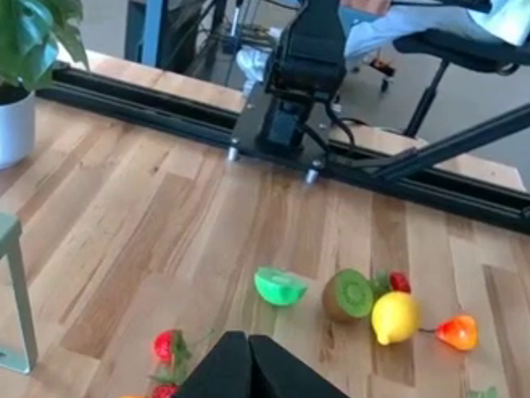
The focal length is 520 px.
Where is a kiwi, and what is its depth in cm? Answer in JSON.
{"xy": [347, 289], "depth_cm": 48.4}
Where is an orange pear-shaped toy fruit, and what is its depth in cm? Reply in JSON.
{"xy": [458, 332], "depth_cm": 48.7}
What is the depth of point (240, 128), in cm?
69.1
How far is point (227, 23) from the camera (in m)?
2.577
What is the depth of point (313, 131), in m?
0.660
